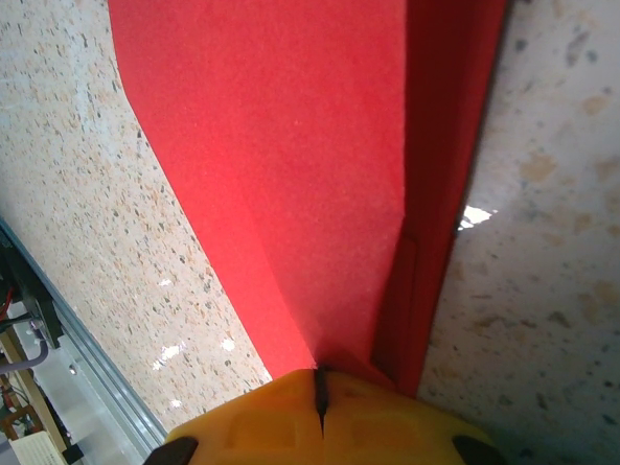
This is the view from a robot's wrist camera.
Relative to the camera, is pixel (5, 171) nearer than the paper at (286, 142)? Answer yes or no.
no
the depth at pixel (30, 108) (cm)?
18.2cm
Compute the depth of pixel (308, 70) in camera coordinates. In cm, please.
6.3cm
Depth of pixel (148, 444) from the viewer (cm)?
27.2cm
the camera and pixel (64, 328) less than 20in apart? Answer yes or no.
yes
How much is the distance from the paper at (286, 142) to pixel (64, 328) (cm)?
35.8cm
